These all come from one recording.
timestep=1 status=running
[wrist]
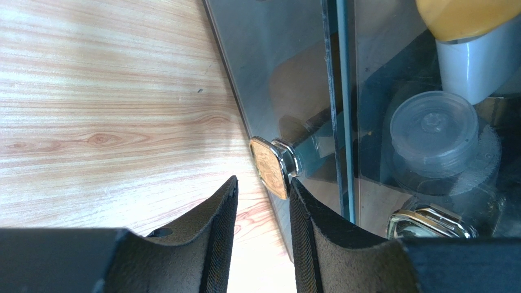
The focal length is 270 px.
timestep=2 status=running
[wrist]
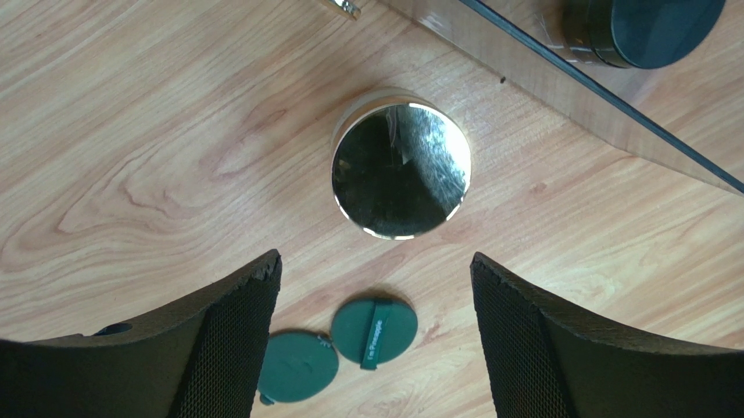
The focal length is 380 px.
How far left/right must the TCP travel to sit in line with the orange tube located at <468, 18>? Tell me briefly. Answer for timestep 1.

62 millimeters to the right, roughly.

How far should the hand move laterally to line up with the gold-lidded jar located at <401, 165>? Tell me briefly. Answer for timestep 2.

10 millimeters to the right to line up with the gold-lidded jar located at <401, 165>.

